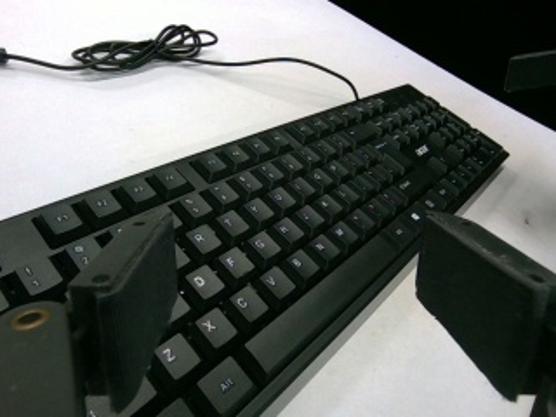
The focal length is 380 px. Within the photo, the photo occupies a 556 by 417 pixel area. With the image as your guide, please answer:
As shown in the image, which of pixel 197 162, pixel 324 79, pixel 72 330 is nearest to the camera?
pixel 72 330

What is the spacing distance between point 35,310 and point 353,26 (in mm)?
611

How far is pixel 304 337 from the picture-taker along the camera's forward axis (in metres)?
0.164

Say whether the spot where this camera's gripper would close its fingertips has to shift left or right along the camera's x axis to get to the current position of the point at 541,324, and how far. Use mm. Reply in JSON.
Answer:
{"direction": "right", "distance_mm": 38}

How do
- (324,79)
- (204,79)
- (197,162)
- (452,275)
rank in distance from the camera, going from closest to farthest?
(452,275) < (197,162) < (204,79) < (324,79)

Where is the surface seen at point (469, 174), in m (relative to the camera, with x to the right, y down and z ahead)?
(0.158, -0.028, 0.315)

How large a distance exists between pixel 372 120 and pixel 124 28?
0.809 feet

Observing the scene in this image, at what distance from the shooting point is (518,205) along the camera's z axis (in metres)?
0.342

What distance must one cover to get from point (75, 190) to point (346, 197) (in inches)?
6.19

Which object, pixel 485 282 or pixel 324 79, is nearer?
pixel 485 282

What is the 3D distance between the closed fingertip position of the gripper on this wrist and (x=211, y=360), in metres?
0.070

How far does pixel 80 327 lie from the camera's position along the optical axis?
0.213 ft

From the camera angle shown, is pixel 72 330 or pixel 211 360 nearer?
pixel 72 330

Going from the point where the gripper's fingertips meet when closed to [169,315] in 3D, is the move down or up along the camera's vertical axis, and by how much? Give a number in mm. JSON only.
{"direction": "down", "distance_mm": 20}

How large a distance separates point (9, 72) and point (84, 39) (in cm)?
8.2

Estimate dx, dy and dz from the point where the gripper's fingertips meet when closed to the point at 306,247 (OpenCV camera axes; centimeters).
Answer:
(0.8, 1.3, 8.5)

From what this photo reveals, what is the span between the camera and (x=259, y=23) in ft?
1.518

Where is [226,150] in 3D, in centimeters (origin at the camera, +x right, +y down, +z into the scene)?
(-3.1, -3.6, 23.0)

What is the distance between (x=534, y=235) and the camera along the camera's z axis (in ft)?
1.036

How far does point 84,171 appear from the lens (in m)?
0.214

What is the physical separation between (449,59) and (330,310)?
63.6 cm

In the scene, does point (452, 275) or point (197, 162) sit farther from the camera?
point (197, 162)

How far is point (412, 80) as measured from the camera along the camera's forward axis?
1.588ft

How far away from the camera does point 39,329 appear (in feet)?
0.197

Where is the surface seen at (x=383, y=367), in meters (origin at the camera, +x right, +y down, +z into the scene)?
(0.051, 0.078, 0.186)

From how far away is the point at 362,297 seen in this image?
193mm

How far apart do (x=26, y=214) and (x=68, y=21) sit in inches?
9.87
